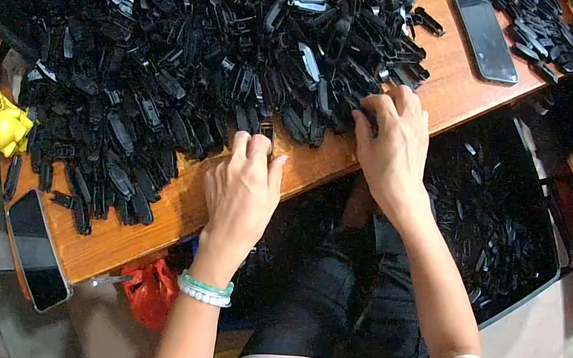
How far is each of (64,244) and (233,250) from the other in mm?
259

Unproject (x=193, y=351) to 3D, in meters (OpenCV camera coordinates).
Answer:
(-0.098, 0.183, 0.292)

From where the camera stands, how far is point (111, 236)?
35.3 cm

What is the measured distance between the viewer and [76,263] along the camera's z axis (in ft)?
1.14

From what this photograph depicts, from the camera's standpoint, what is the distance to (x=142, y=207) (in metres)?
0.35

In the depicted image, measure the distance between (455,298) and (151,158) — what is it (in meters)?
0.37

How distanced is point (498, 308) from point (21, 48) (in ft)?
3.72

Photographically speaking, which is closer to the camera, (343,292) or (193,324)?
(193,324)

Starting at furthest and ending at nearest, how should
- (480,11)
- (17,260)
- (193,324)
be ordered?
(480,11), (17,260), (193,324)

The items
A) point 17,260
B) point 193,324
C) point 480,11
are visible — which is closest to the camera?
point 193,324

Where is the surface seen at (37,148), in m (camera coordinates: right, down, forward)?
(-0.375, -0.048, 0.370)

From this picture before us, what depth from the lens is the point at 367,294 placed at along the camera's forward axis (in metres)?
0.45

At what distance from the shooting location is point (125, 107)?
33.2cm

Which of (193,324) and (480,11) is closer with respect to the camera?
(193,324)

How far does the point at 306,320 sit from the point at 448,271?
26.3 cm

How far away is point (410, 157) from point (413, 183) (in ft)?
0.09

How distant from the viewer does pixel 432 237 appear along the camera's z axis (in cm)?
28.9

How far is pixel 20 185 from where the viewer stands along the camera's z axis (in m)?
0.37

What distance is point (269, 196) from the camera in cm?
31.5

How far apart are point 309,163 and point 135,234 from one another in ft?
0.74

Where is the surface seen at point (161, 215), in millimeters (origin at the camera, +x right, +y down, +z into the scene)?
(-148, 44, 357)

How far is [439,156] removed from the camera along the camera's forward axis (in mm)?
754
